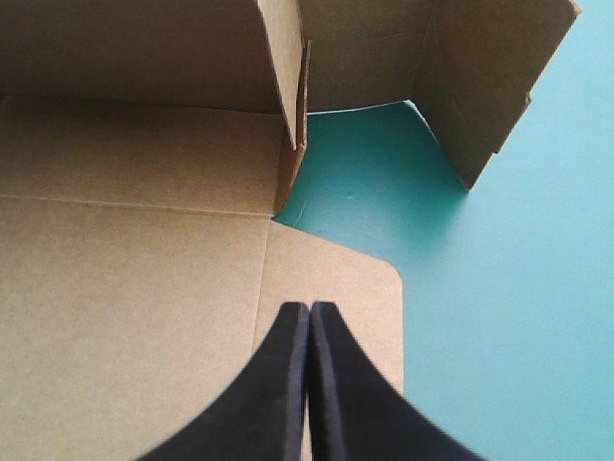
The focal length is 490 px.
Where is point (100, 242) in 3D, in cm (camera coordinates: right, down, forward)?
(-15.0, 0.9, 35.8)

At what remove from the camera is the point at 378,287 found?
0.35m

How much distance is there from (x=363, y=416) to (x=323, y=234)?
0.962ft

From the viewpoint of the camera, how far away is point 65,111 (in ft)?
1.32

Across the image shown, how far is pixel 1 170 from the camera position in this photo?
381mm

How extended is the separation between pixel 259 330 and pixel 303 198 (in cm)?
10.7

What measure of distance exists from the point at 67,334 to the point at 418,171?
0.916ft

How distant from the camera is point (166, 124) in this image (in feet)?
1.31

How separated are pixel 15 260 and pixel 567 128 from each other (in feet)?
1.44

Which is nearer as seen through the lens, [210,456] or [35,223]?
[210,456]

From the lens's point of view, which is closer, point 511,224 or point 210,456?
point 210,456

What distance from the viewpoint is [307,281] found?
0.35 metres

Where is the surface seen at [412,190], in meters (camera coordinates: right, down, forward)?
(0.082, -0.032, 0.383)

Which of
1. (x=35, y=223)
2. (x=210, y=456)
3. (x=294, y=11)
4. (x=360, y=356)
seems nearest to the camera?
(x=210, y=456)

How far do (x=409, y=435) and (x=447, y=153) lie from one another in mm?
352

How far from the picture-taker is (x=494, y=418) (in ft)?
1.02

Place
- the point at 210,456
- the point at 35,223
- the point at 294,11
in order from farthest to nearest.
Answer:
the point at 35,223 > the point at 294,11 > the point at 210,456

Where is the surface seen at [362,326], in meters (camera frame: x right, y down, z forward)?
(0.037, 0.065, 0.335)

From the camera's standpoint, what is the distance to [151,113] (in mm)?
402

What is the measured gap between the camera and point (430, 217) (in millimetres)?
373

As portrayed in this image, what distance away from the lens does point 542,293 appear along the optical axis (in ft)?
1.14

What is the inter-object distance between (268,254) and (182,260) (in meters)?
0.06

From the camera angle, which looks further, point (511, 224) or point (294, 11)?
point (511, 224)
